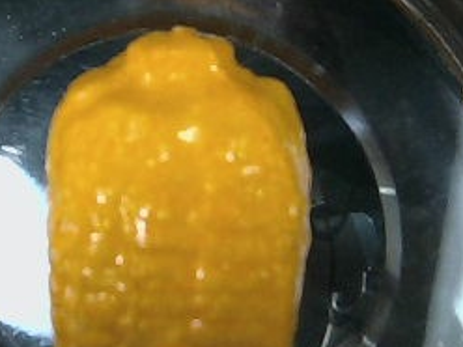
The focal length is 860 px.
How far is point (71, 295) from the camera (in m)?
0.136
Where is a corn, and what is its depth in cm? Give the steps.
Pixel: (178, 166)
Endpoints: (51, 281), (299, 281)
Apparent span = 299 - 51 = 248 px
Real span ≈ 3.9 cm
Depth = focal length · real span / apparent span = 860 · 3.9 / 248 = 13.5 cm
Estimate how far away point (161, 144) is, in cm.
13.2
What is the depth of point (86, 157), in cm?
13.5
